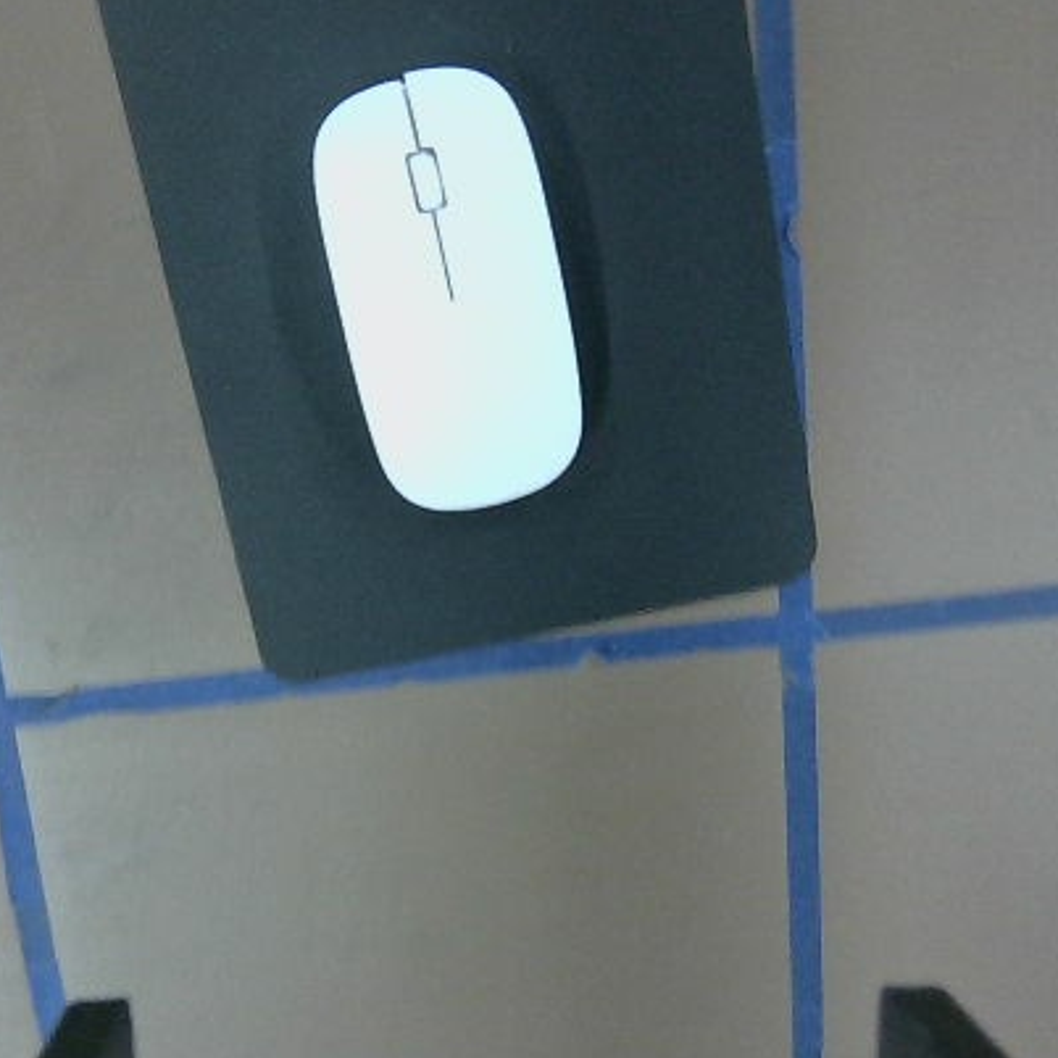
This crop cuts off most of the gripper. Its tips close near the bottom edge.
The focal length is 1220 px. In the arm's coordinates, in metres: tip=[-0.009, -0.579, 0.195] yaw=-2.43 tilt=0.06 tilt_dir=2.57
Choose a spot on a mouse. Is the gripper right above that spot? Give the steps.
Mouse: at (430, 185)
Going straight down, the gripper lands at: (438, 661)
Gap right in the image ≈ -0.001 m
Gap up in the image ≈ 0.130 m
Image right, in the arm's axes = (cos(yaw), sin(yaw)) = (cos(-2.43), sin(-2.43)) = (-0.757, -0.653)
Image up, in the arm's axes = (-sin(yaw), cos(yaw)) = (0.653, -0.757)
Move = gap right · image right + gap up · image up = -0.001 · (-0.757, -0.653) + 0.130 · (0.653, -0.757) = (0.086, -0.098) m
Target = tip + move = (-0.009, -0.579) + (0.086, -0.098) = (0.077, -0.677) m
Length of the move = √(0.086² + (-0.098)²) = 0.130 m
Lined up (within 0.02 m)? 0.130 ≥ 0.02, so no
